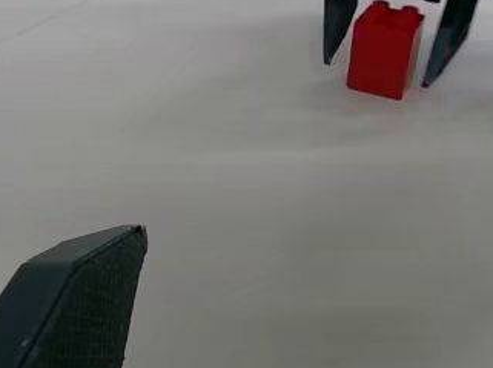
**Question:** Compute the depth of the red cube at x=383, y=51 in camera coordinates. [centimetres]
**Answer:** The red cube at x=383, y=51 sits about 31.0 cm away.

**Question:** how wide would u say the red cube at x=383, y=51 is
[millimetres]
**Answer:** Looks like 34 mm.

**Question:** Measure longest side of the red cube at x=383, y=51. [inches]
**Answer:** My estimate is 1.9 in.

